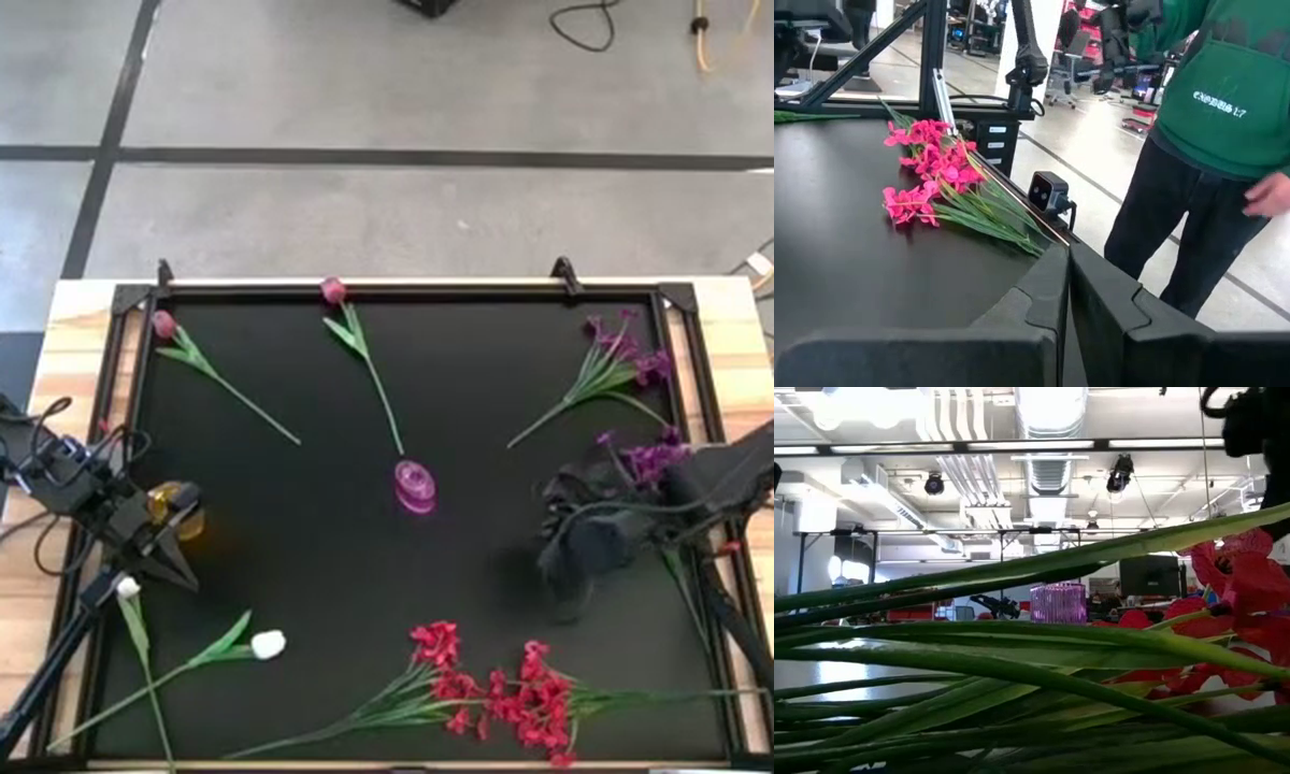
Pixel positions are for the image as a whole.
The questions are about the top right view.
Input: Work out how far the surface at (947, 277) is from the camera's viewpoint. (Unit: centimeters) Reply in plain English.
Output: The distance between the lens and the surface at (947, 277) is 33.7 cm.
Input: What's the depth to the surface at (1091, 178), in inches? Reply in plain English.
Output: The depth of the surface at (1091, 178) is 122.6 in.
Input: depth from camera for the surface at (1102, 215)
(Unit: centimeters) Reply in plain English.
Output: From the lens, the surface at (1102, 215) is about 254.6 cm away.
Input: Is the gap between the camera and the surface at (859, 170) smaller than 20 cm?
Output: no
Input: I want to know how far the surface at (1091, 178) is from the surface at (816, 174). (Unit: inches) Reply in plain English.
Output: The estimated distance from the surface at (816, 174) to the surface at (1091, 178) is 109.3 in.
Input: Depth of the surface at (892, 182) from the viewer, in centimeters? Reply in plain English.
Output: From where the picture was taken, the surface at (892, 182) is about 48.6 cm away.
